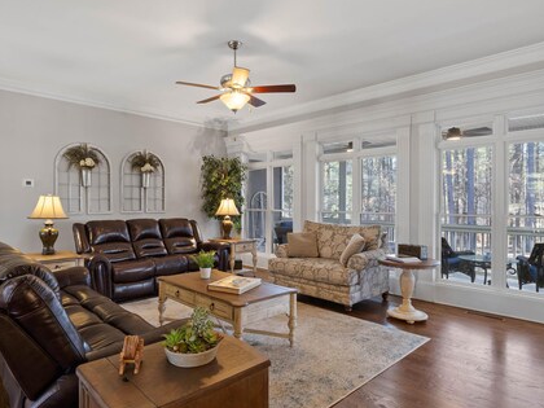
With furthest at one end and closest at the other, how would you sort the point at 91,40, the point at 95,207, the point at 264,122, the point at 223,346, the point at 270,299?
1. the point at 264,122
2. the point at 95,207
3. the point at 91,40
4. the point at 270,299
5. the point at 223,346

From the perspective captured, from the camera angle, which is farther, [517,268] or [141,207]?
[141,207]

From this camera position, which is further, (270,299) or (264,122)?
(264,122)

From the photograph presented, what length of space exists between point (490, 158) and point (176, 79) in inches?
159

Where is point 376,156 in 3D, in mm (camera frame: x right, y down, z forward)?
(1524, -704, 5413)

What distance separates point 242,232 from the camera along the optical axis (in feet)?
24.1

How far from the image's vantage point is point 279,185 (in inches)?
272

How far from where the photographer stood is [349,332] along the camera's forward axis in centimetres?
353

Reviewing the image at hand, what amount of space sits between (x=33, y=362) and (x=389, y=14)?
352cm

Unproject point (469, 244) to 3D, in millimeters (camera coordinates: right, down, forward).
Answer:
(2482, 514, 4688)

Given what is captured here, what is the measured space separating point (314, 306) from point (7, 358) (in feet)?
11.4

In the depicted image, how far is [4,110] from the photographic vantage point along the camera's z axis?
4667mm

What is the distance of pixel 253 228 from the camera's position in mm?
7348

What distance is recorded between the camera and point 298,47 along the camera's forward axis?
12.4 feet

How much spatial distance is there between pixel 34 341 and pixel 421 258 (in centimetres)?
385

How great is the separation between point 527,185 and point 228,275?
3543 millimetres

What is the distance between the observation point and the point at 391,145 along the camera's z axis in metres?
5.28

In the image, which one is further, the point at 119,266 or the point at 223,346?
the point at 119,266

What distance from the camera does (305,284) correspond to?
454 cm

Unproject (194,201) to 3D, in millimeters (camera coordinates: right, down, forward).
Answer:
(-1520, -45, 6855)

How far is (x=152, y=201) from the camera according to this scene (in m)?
6.22

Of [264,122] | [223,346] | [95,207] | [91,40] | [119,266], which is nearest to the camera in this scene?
[223,346]

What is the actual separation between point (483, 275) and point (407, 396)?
107 inches
